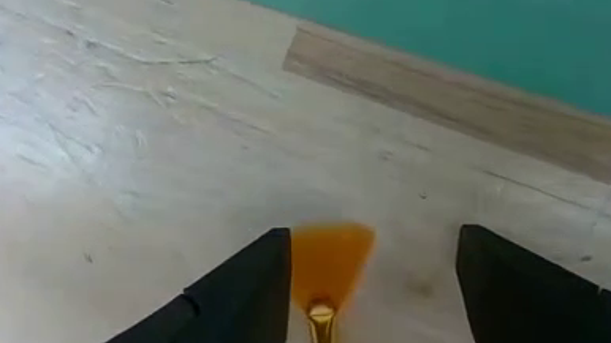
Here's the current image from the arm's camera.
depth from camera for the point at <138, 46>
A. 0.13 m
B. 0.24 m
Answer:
A
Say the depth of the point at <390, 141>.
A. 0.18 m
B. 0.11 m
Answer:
B
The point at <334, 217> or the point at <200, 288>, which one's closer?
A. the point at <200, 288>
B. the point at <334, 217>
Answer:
A
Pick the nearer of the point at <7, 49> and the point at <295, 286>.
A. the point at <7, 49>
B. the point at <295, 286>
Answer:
B
